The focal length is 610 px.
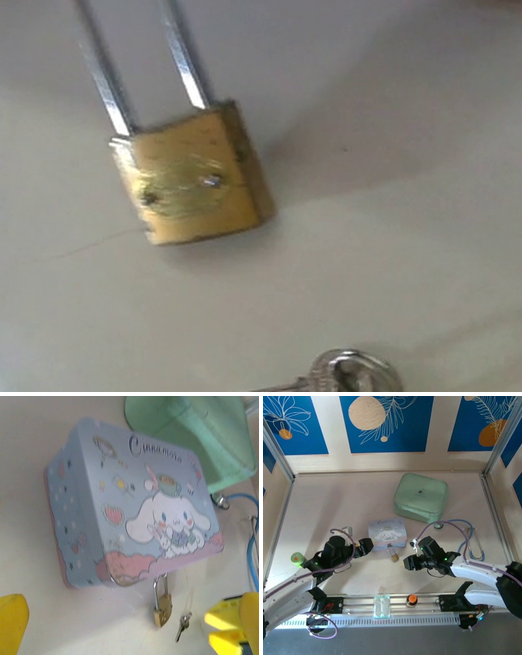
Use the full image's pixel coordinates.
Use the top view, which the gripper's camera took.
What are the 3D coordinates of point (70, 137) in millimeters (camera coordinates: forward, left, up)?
(170, 53, 16)

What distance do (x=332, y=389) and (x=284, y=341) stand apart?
0.014 meters

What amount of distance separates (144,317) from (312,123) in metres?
0.062

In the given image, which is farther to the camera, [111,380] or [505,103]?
[111,380]

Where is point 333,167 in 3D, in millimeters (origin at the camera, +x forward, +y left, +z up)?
(128, -15, 6)

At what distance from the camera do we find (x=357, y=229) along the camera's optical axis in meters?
0.123

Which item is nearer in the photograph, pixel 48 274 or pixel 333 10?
pixel 333 10

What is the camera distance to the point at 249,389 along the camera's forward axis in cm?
13.0

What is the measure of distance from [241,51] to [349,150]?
0.038 m

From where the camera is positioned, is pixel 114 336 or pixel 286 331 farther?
pixel 114 336

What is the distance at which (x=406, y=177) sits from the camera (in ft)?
0.392

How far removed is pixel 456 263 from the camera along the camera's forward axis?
112 mm

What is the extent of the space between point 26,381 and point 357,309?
0.100m

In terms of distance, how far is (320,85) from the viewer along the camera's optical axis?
0.435 feet

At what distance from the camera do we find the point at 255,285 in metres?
0.133

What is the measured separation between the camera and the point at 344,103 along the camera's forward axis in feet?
0.423

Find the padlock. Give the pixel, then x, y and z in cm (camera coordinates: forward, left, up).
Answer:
(191, 177), at (12.6, 1.4, 0.4)

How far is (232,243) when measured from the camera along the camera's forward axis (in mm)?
138
